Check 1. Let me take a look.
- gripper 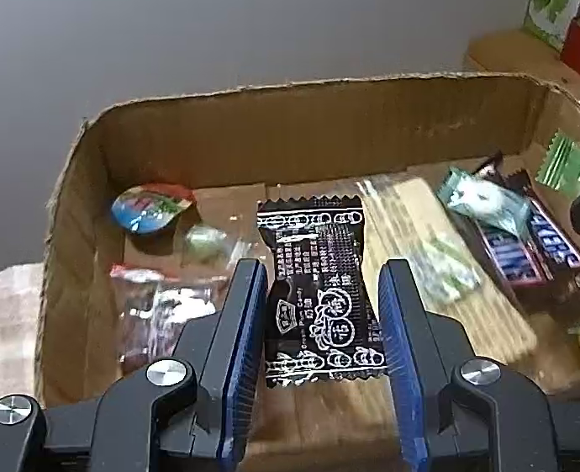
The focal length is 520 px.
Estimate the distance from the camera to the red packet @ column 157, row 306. 0.209m, roughly.
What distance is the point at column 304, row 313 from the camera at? 0.122m from the camera.
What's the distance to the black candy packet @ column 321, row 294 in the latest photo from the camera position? I'd estimate 0.123m.
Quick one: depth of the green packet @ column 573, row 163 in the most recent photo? Its depth is about 0.145m.
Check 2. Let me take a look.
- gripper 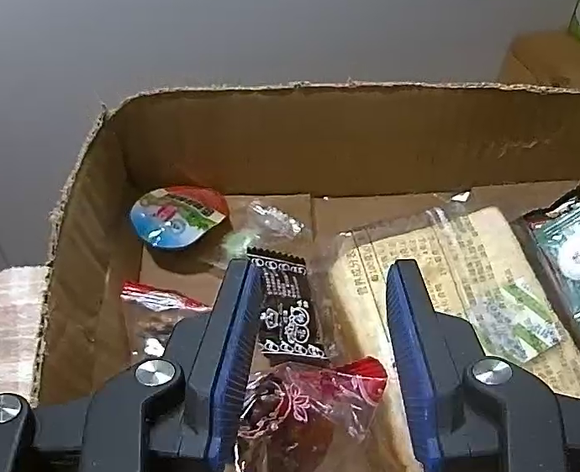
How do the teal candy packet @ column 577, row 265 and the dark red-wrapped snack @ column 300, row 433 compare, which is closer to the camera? Pretty sure it's the dark red-wrapped snack.
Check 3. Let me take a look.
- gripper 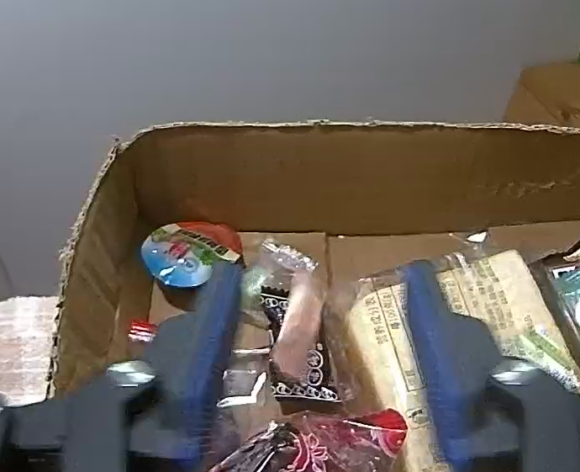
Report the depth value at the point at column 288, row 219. Around 0.239m.
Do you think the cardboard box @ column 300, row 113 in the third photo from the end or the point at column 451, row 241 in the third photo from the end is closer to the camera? Going with the point at column 451, row 241 in the third photo from the end.
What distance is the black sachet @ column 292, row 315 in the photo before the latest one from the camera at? That's 0.193m.
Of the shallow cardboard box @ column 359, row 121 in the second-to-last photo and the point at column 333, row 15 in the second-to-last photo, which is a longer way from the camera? the point at column 333, row 15 in the second-to-last photo
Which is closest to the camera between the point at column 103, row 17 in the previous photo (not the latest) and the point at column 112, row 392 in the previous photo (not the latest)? The point at column 112, row 392 in the previous photo (not the latest), it seems.
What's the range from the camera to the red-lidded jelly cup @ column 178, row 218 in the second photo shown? That's 0.213m.
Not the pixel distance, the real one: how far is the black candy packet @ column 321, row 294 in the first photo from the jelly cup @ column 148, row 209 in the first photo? About 0.150m, straight-line.
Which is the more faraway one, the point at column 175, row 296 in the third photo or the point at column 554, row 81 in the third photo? The point at column 554, row 81 in the third photo lies farther out.
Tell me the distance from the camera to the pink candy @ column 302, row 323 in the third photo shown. Looks like 0.192m.
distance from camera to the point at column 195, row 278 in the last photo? Looks like 0.203m.
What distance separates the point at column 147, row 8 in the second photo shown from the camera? About 0.547m.
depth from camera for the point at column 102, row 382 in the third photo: I'd say 0.081m.
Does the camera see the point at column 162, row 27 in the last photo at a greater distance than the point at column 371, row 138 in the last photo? Yes.
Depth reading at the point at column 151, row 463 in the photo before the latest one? The depth is 0.071m.
